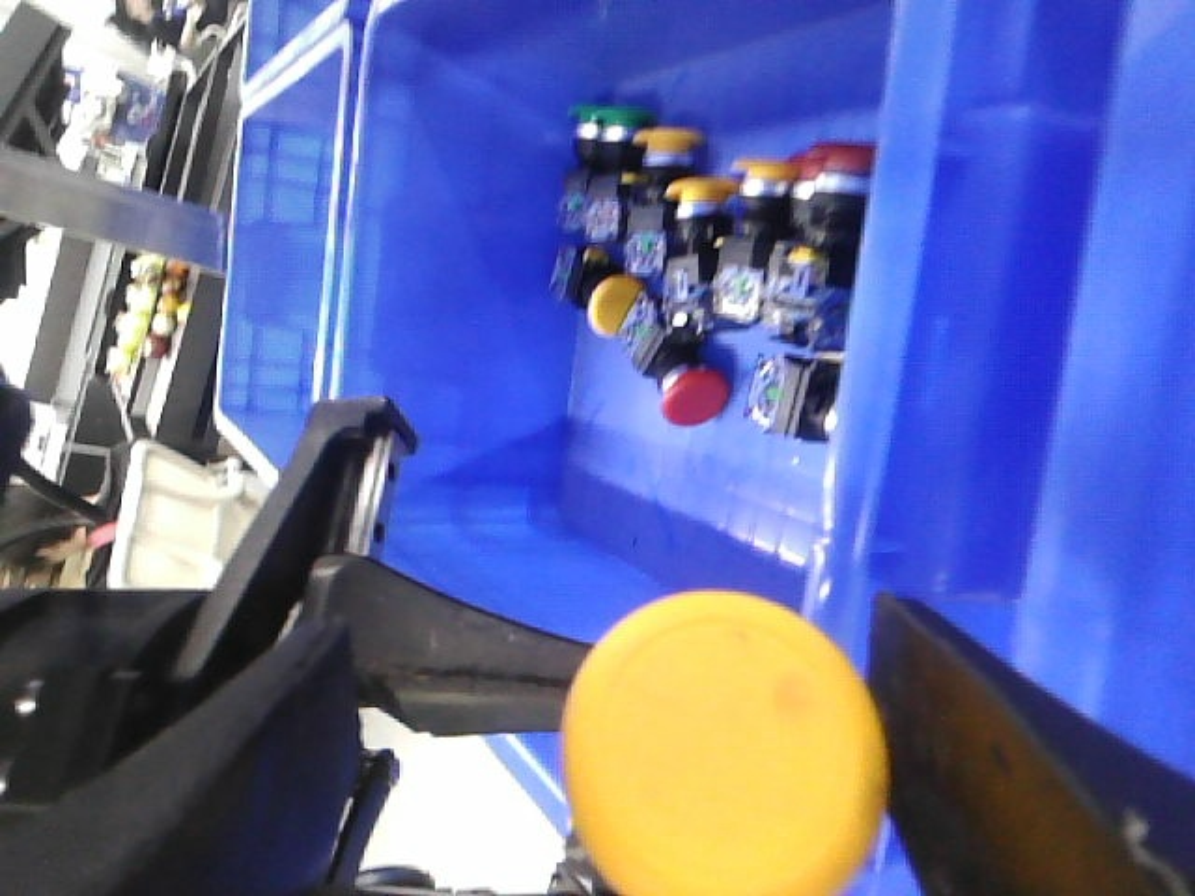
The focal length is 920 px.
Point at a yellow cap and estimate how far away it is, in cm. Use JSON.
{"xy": [729, 760], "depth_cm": 9.9}
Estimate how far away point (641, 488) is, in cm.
53.6
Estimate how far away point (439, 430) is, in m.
0.588
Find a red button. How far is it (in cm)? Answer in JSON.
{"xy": [695, 400], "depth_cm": 47.5}
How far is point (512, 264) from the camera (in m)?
0.588
